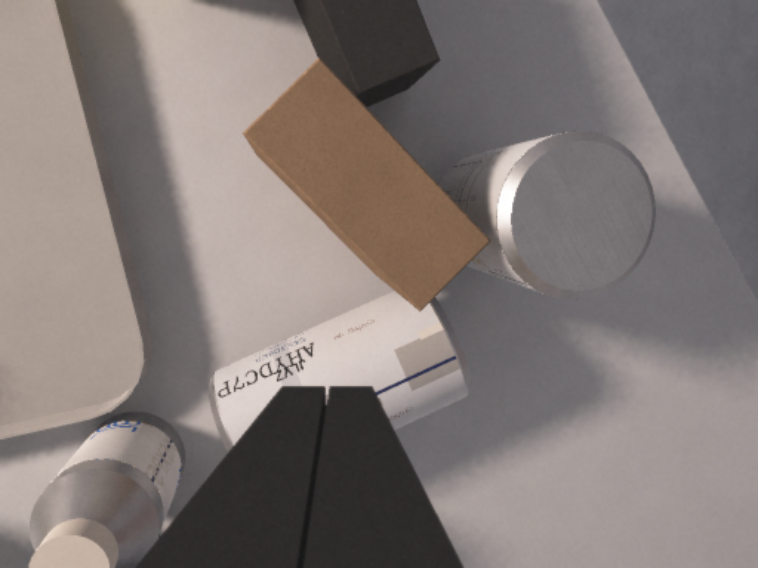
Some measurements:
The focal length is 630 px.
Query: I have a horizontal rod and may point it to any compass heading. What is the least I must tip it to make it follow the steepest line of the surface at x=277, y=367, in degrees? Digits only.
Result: 55
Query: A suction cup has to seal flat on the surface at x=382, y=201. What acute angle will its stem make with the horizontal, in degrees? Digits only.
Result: 90
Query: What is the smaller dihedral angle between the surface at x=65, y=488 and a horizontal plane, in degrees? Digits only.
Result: 57
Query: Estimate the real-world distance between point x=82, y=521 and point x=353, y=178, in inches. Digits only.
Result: 6.9
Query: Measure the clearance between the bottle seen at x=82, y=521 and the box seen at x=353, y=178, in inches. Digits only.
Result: 5.5
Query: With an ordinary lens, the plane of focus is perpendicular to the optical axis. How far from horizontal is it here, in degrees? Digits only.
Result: 11
